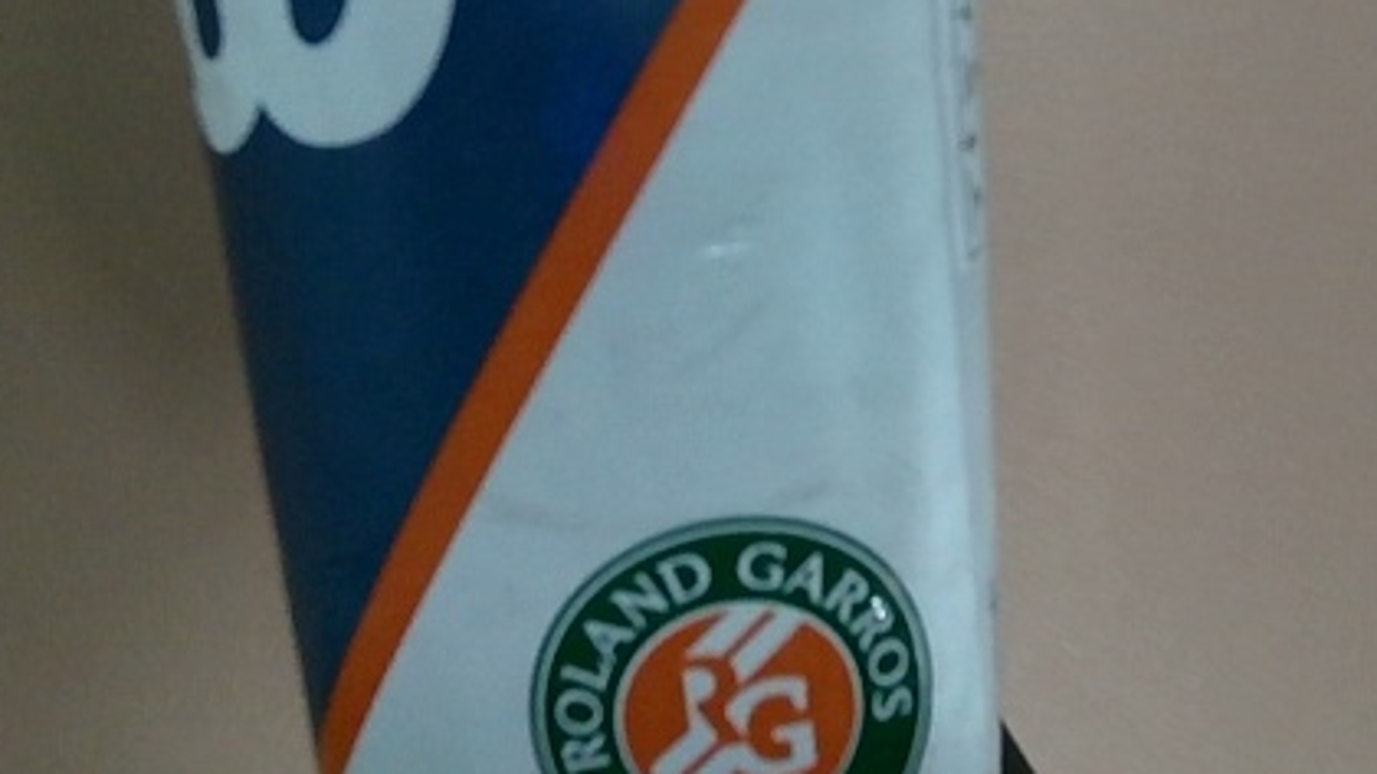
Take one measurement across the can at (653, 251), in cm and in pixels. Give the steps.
Real size ≈ 5.5 cm
Edge pixels: (232, 261), (982, 244)
Size in the image = sqrt((982 - 232)^2 + (261 - 244)^2) = 750 px
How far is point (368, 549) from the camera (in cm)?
9.0
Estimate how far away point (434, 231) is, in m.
0.084
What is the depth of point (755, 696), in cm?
9.0
